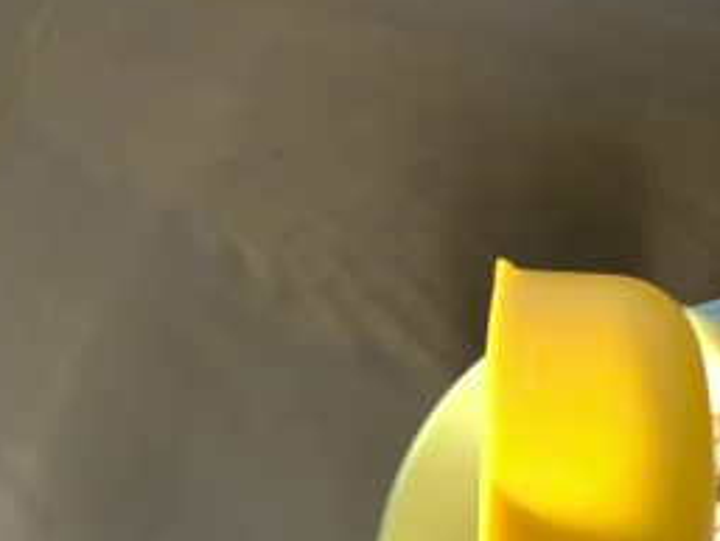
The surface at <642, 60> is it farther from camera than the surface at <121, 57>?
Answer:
No.
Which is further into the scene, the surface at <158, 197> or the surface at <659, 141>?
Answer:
The surface at <158, 197>.
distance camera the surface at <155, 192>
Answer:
58.1 cm.
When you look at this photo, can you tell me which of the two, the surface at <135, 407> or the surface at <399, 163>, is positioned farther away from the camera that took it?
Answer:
The surface at <135, 407>.
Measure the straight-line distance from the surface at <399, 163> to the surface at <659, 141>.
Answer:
13.4 cm.
